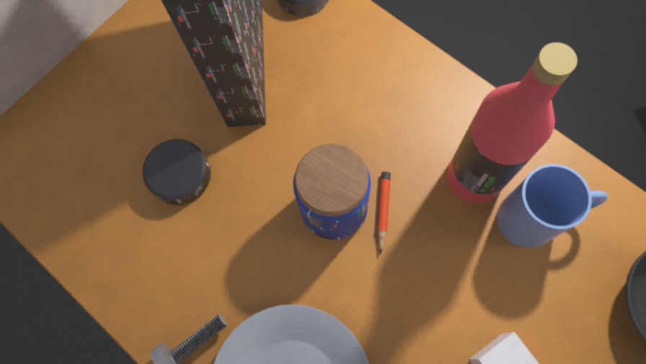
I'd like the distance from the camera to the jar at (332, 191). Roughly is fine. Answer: 60 centimetres
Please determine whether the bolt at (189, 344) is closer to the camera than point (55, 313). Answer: Yes
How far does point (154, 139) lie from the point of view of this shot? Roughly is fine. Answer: 77 centimetres
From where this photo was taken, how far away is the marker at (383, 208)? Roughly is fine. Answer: 71 centimetres
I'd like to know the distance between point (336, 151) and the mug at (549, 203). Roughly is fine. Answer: 30 centimetres
